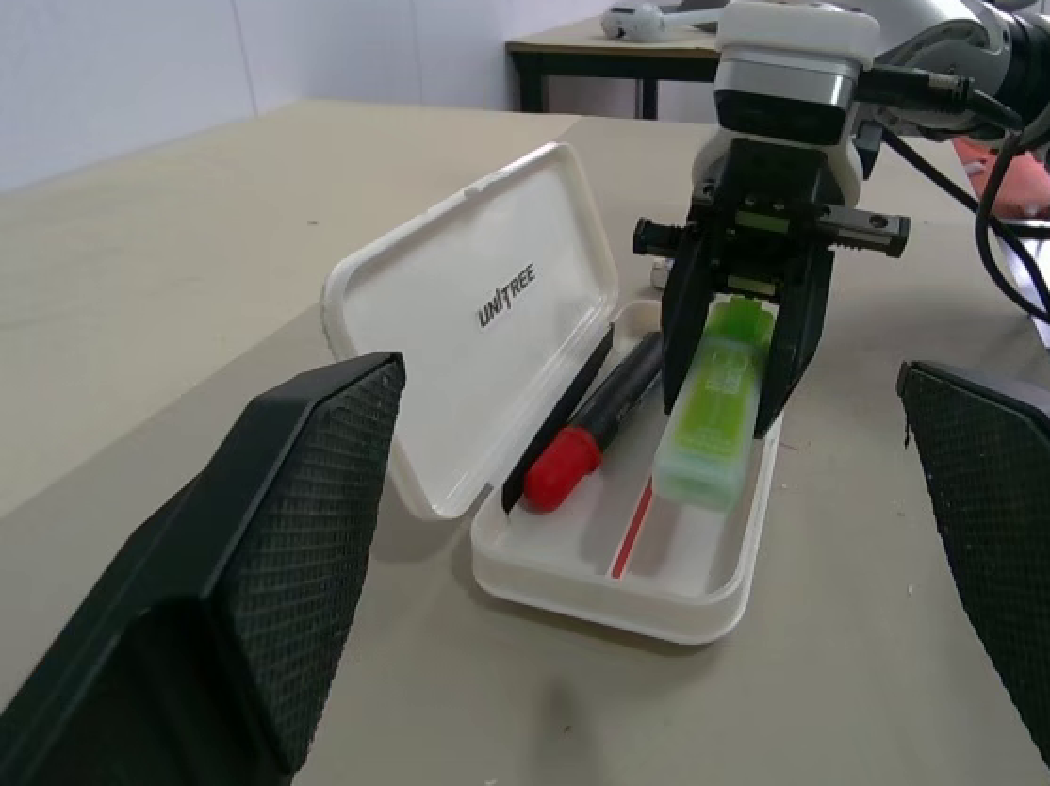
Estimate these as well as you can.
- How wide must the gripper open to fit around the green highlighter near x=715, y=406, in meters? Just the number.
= 0.024
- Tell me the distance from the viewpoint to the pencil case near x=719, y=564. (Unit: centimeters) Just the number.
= 22.5
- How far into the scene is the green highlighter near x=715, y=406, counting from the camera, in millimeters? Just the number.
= 224
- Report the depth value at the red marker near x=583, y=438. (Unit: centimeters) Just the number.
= 26.7
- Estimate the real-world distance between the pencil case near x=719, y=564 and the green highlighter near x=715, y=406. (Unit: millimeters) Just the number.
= 49
